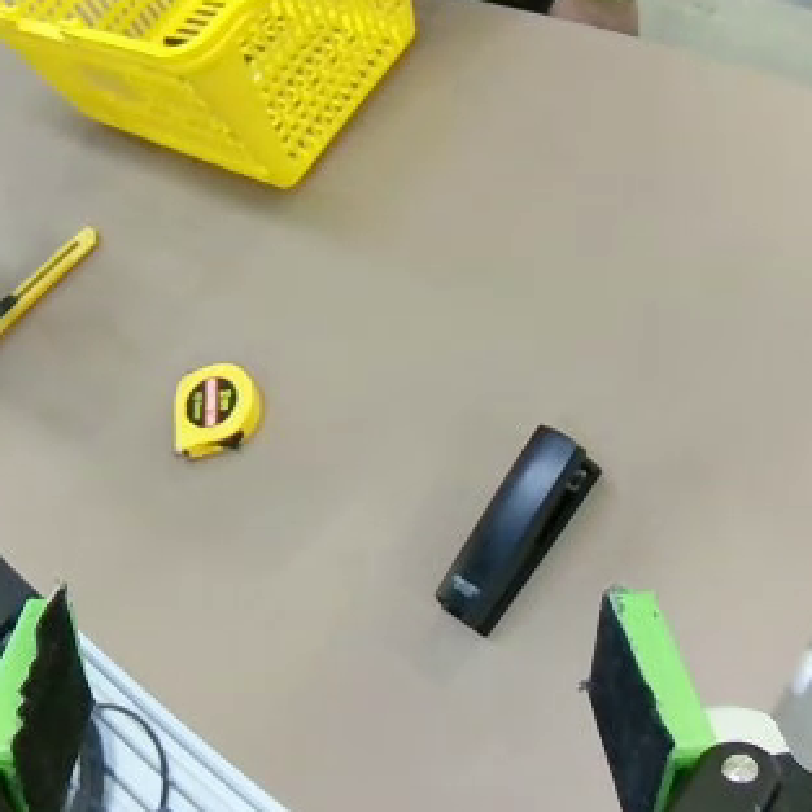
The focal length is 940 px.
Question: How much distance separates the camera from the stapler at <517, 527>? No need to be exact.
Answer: 49 centimetres

